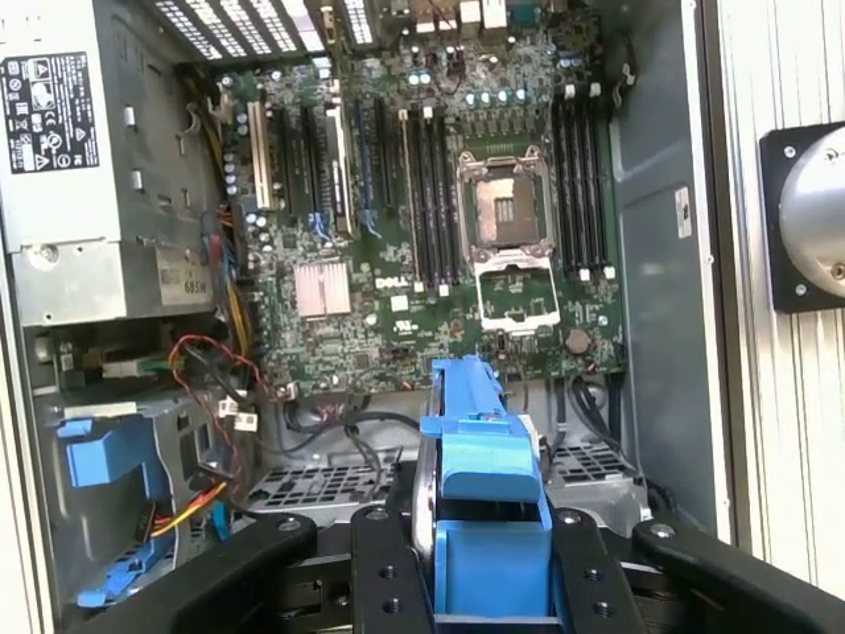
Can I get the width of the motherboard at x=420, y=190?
roughly 31.5 cm
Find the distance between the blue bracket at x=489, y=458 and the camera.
roughly 9.8 cm
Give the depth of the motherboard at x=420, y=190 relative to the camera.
roughly 43.2 cm
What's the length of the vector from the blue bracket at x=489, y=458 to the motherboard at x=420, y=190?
roughly 36.0 cm
